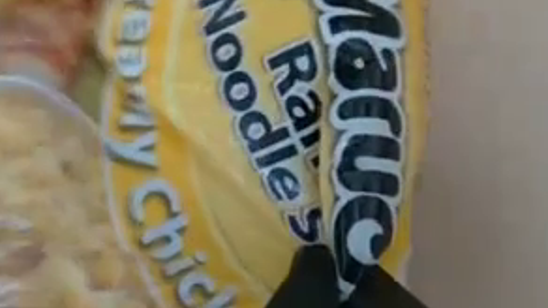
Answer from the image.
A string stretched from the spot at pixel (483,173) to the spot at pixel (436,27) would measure 1.4 inches.
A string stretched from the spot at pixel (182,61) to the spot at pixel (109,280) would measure 1.8 inches.
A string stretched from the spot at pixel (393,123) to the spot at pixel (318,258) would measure 1.0 inches.
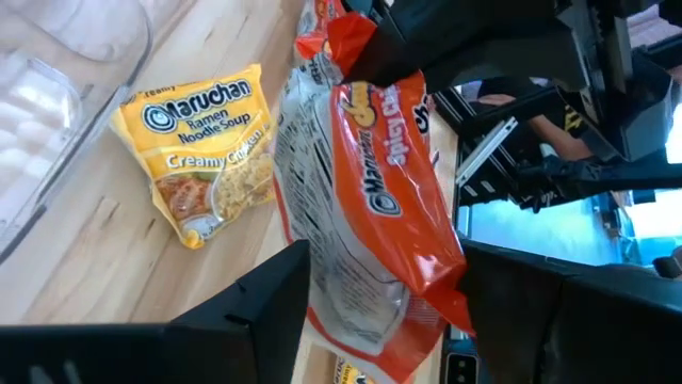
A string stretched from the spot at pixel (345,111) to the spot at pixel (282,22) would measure 14.4 inches.
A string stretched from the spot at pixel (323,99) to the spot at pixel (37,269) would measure 8.8 inches.
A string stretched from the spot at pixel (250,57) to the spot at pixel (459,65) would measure 11.8 inches.
